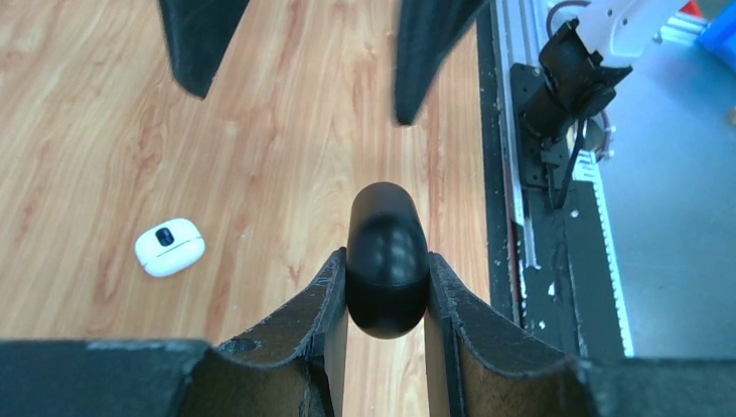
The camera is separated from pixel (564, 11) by 69.9 cm.
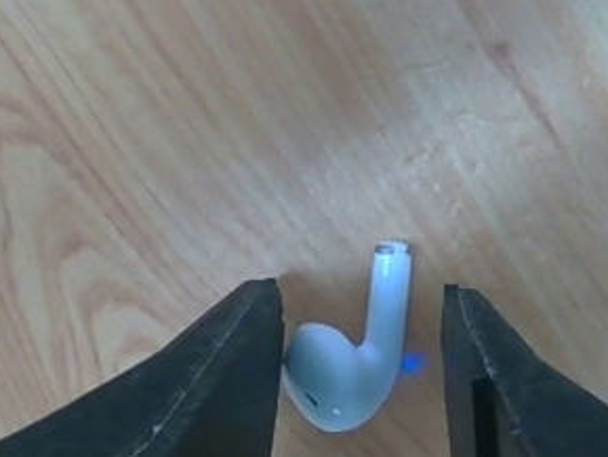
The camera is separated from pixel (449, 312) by 14.3 cm.
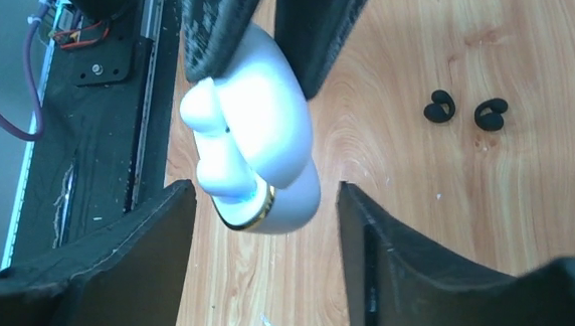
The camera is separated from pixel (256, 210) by 10.8 cm.
